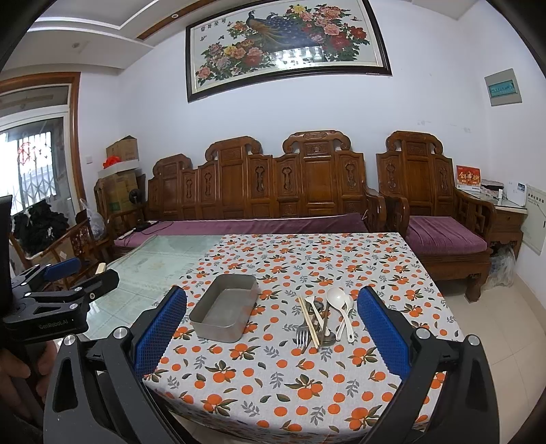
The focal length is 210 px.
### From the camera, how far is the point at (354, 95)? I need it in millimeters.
I'd estimate 1299 millimeters.

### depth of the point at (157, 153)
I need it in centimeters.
192.2 centimeters from the camera.

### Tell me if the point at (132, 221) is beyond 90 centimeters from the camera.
yes

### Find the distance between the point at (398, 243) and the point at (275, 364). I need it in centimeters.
About 68.8 centimeters apart.

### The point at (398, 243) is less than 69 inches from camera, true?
yes

